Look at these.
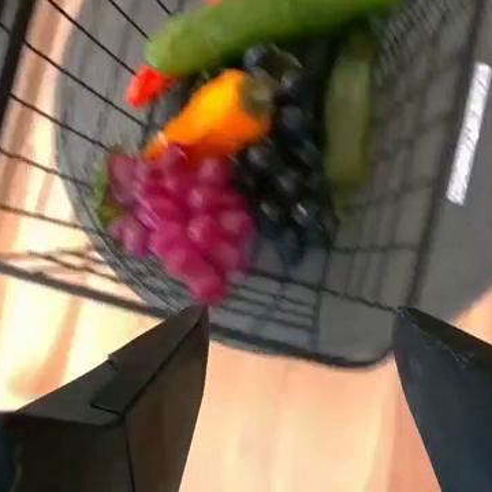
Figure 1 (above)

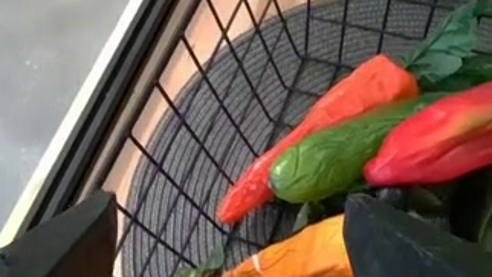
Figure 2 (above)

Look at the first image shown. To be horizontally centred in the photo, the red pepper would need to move right.
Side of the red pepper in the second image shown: right.
